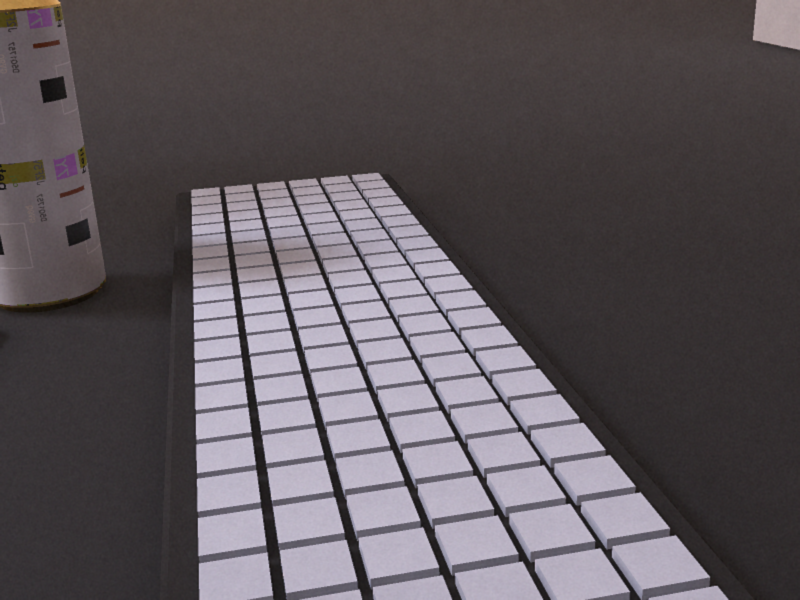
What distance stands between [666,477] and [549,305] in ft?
0.455

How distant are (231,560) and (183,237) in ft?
0.910

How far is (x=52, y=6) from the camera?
39.4 cm

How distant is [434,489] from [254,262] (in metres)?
0.204

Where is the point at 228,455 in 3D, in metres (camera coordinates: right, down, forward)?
(-0.048, 0.044, 0.267)

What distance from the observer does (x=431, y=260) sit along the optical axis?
416mm

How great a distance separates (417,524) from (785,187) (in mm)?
419

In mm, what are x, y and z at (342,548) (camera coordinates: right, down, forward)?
(-14, 59, 225)

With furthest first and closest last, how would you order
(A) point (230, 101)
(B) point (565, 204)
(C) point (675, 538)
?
(A) point (230, 101) → (B) point (565, 204) → (C) point (675, 538)

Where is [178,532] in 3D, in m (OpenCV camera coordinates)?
(-0.056, 0.059, 0.239)

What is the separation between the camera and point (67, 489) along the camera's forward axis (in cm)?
28.6

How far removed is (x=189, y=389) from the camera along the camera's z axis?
314 mm

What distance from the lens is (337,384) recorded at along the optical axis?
1.004 ft

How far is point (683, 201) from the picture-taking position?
0.547m

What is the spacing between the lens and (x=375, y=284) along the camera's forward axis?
1.311 ft

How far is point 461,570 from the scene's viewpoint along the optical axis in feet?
0.715

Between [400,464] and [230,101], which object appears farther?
[230,101]

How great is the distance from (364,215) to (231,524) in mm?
271

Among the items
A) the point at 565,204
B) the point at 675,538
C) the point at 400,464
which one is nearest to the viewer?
the point at 675,538

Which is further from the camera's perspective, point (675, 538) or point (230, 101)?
point (230, 101)

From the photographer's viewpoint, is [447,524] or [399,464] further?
[399,464]

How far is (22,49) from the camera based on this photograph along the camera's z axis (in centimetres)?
38.4
